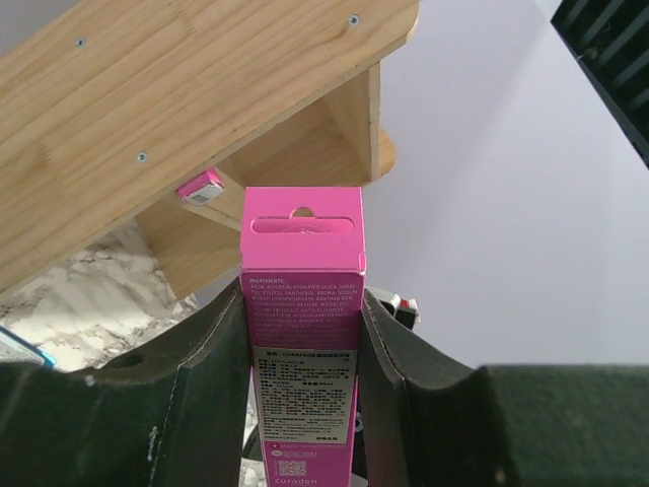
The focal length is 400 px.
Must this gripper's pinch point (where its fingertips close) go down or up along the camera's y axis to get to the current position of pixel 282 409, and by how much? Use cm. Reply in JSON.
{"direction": "down", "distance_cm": 4.1}

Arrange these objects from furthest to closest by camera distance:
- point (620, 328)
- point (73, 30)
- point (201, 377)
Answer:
1. point (620, 328)
2. point (73, 30)
3. point (201, 377)

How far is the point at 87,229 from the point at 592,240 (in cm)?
85.2

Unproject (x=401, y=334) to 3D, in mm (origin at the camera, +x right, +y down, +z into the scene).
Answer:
(18, 21, 99)

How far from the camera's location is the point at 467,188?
81.1 cm

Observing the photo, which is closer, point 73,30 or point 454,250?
point 73,30

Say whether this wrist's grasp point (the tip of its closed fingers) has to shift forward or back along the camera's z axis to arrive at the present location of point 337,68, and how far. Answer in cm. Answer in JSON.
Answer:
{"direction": "forward", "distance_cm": 18.0}

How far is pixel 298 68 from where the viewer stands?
0.333 metres

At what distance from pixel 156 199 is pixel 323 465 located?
267 millimetres

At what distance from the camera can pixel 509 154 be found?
0.808m

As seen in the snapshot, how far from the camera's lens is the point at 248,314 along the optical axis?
0.121 metres

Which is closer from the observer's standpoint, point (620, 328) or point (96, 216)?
point (96, 216)

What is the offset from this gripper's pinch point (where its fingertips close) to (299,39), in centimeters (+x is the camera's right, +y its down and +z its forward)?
(-1.7, -19.7, 18.6)

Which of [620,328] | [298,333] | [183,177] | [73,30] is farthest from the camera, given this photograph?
[620,328]

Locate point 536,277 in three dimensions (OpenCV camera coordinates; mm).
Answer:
(416, 58, 782)

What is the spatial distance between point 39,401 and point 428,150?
0.855m

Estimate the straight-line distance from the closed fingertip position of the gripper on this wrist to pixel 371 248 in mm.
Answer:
679

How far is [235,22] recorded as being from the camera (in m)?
0.344

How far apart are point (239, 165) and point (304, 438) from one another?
0.642 metres

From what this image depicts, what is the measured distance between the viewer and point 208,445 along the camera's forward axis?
0.065 metres

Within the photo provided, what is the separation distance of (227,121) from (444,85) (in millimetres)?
645

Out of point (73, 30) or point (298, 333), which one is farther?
point (73, 30)

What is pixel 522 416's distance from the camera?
0.103 feet

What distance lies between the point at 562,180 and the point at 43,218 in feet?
2.817

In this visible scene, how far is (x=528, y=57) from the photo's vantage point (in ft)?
2.698

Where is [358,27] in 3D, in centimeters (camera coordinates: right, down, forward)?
(2.6, -18.5, 33.1)

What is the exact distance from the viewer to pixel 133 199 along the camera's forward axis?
0.339m
